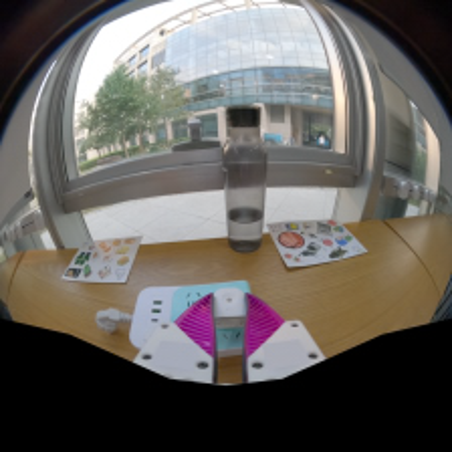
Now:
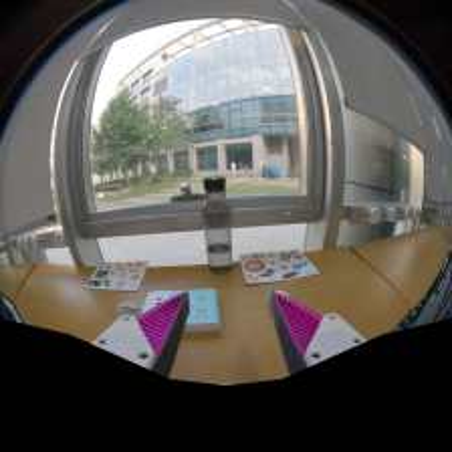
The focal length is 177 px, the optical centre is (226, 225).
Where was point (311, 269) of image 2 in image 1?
[358, 246]
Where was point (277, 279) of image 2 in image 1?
[324, 259]
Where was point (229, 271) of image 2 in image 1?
[258, 248]
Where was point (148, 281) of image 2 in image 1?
[141, 267]
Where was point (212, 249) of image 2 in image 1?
[235, 216]
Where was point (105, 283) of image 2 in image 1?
[86, 272]
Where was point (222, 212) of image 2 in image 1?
[256, 159]
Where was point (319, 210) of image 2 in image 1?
[359, 174]
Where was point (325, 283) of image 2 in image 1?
[377, 265]
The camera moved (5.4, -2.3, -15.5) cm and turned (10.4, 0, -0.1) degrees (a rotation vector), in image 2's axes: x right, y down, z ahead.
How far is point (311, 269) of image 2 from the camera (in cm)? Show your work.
In image 1: (358, 246)
Lens distortion: too large to triangulate
Depth ≈ 45.6 cm
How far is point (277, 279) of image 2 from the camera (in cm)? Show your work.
In image 1: (324, 259)
Lens distortion: too large to triangulate
Depth ≈ 43.2 cm
